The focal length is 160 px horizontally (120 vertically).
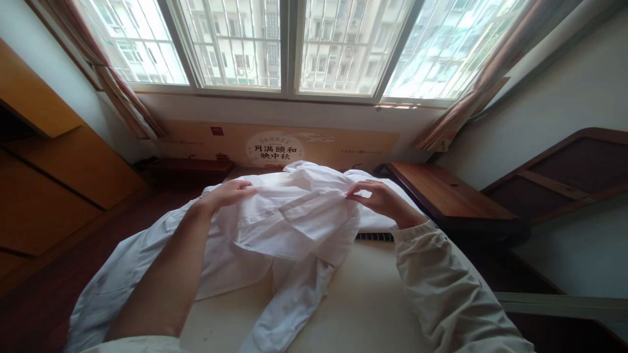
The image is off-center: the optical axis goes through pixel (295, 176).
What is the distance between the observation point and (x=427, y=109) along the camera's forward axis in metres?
1.199

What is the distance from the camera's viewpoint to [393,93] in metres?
1.151

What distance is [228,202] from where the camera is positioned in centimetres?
34.6

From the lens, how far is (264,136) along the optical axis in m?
1.379

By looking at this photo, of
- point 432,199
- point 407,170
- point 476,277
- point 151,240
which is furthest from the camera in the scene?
point 407,170

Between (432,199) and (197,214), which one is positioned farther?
(432,199)

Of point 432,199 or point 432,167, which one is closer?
point 432,199

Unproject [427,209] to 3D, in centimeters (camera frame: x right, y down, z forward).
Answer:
(75.8, 25.3, 89.4)

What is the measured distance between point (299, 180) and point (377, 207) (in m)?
0.339

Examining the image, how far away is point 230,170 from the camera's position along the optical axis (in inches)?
62.51

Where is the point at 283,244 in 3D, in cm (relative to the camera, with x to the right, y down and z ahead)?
(-2.7, 18.7, 32.6)

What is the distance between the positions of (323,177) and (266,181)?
0.851ft

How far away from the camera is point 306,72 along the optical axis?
4.413 feet

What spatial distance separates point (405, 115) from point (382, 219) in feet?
4.193

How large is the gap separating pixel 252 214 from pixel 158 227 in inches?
11.19

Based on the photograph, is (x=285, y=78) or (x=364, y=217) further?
(x=285, y=78)

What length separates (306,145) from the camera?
4.611 feet

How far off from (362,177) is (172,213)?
0.666m

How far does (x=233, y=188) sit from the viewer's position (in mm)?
377

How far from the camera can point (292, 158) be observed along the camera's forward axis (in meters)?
1.486

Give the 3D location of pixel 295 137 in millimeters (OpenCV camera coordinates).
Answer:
(1, -456, 1355)

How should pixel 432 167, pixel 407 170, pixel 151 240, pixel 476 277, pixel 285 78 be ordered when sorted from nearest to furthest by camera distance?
pixel 476 277
pixel 151 240
pixel 285 78
pixel 407 170
pixel 432 167

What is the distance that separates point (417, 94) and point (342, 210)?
4.665ft
